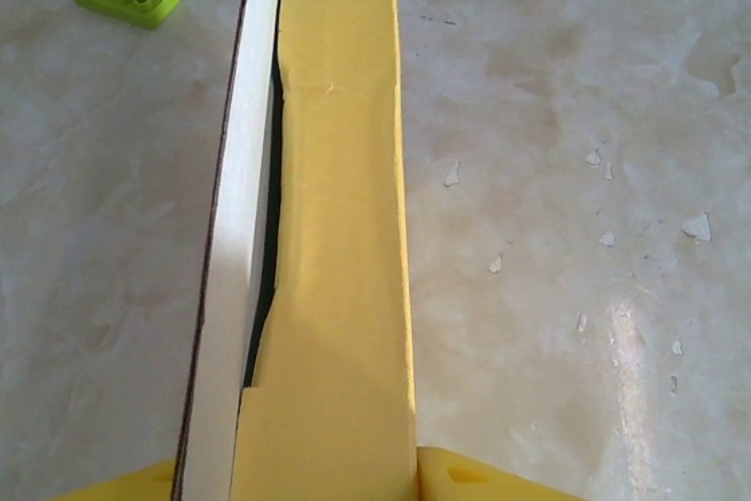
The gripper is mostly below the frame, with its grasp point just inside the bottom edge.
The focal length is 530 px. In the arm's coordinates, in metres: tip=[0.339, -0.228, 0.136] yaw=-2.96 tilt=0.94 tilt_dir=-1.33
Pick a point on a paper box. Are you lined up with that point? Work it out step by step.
Paper box: at (331, 292)
Spot straight below the gripper: (318, 476)
Gap right in the picture ≈ 0.003 m
Gap up in the picture ≈ 0.029 m
Picture right, in the arm's axes = (cos(yaw), sin(yaw)) = (cos(-2.96), sin(-2.96)) = (-0.984, -0.181)
Picture up, in the arm's axes = (-sin(yaw), cos(yaw)) = (0.181, -0.984)
Move = gap right * picture right + gap up * picture up = 0.003 * (-0.984, -0.181) + 0.029 * (0.181, -0.984) = (0.002, -0.029) m
Target = tip + move = (0.339, -0.228) + (0.002, -0.029) = (0.341, -0.257) m
Distance to move = sqrt(0.002^2 + (-0.029)^2) = 0.029 m
Lined up (within 0.02 m)? 0.029 >= 0.02, so no
